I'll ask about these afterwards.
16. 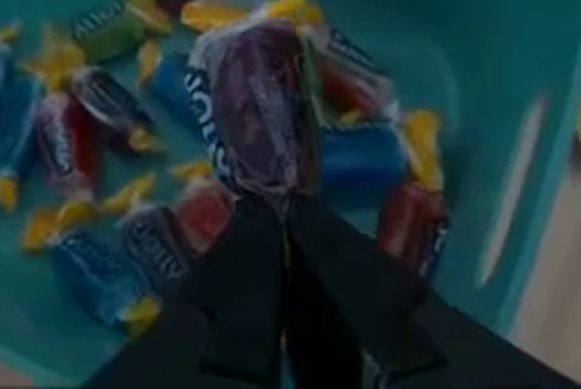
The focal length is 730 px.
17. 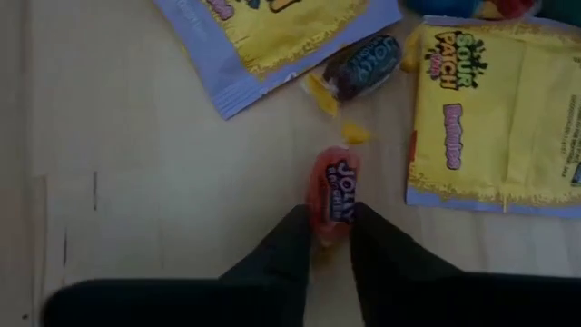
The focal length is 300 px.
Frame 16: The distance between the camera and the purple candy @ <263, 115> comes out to 4in.
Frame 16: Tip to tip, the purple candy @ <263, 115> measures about 1in.
